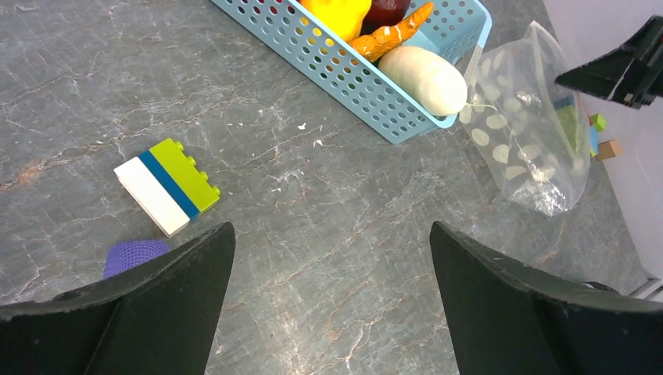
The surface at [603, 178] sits 24.6 in from the camera.
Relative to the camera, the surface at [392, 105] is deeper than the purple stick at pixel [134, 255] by 4.6 in.
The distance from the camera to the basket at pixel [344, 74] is 13.6 in.
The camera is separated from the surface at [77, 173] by 10.5 in.
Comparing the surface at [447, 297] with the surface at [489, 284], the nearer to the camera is the surface at [489, 284].
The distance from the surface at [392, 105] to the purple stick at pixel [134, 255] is 10.5 in.
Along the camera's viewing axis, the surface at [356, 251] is 14.2 in out.
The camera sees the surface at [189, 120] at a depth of 12.4 in.
